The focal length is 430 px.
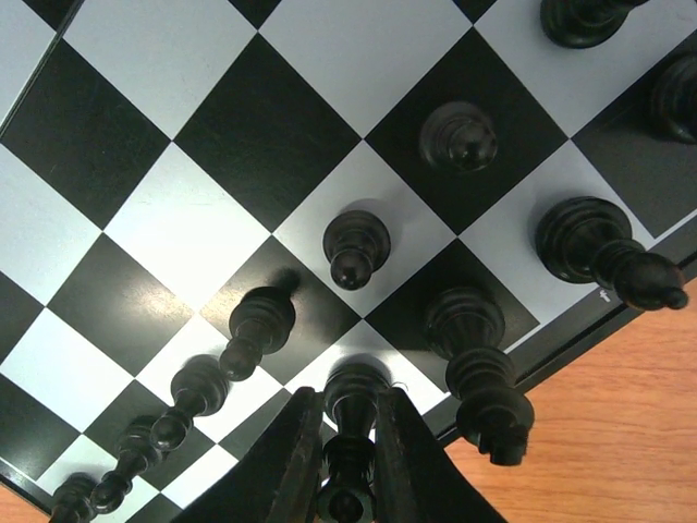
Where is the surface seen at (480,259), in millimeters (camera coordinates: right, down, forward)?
(32, 0, 103)

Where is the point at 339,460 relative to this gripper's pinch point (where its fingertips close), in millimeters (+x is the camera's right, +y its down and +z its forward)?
(-3, 9, -5)

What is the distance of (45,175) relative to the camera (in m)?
0.11

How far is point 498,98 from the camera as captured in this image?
9.0 centimetres

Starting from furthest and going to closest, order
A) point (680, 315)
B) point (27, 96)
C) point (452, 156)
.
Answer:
point (680, 315) > point (27, 96) > point (452, 156)

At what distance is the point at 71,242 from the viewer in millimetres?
111

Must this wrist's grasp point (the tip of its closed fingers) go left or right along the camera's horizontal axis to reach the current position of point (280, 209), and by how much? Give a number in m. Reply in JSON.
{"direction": "left", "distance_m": 0.018}

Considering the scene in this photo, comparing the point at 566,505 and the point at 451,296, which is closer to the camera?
the point at 451,296

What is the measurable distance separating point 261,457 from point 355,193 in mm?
60

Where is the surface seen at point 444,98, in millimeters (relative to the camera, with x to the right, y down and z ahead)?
(21, -35, 91)

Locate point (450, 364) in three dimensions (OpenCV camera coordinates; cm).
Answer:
(2.0, 2.0, 8.4)

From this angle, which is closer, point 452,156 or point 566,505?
point 452,156

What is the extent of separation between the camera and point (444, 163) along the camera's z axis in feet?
0.29

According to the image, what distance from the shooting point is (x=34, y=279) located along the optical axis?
0.12 meters

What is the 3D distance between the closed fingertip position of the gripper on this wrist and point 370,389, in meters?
0.01

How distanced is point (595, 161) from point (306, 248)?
0.224 feet

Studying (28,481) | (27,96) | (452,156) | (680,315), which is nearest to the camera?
(452,156)

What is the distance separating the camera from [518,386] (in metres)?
0.11

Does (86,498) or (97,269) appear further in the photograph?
(86,498)

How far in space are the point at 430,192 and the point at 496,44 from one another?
3.3 cm

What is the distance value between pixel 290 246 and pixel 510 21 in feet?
0.22

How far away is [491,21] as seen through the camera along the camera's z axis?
0.09 m

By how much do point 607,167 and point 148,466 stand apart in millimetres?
146

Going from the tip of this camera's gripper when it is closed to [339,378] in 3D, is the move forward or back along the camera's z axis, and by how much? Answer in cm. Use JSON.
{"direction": "forward", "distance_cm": 1.7}

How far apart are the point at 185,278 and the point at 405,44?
3.04 inches

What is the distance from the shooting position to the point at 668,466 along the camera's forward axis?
0.14 meters

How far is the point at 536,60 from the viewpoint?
8.7cm
